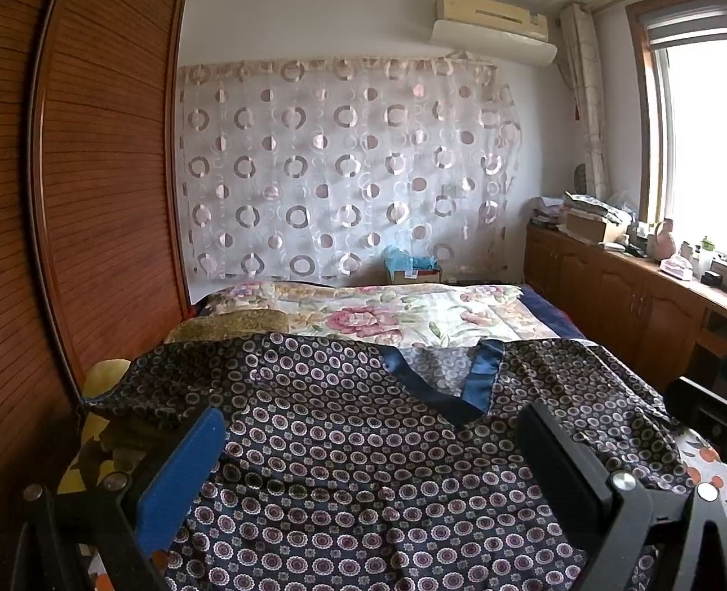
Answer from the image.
Operator: Work out whether pixel (173, 459) or pixel (392, 47) is the more distant one.
Robot: pixel (392, 47)
Operator: From the camera's point of view, is pixel (327, 229) more than 3.8 metres away?
Robot: No
Operator: Which of pixel (206, 96) or pixel (142, 64) is the shorter distance from the camera?
Robot: pixel (142, 64)
Operator: Give an estimate of the distance between pixel (206, 96) and pixel (327, 229). [metres] Digits only.
Robot: 1.22
Operator: Estimate the camera's range to pixel (348, 301). [metres] Digits only.
Robot: 1.42
Operator: camera to pixel (299, 514) distance pls
[metres] Digits only.
Robot: 0.23
Operator: Please compute the straight-line distance between pixel (173, 459) and pixel (299, 514). [metres] Digits only.
Robot: 0.20
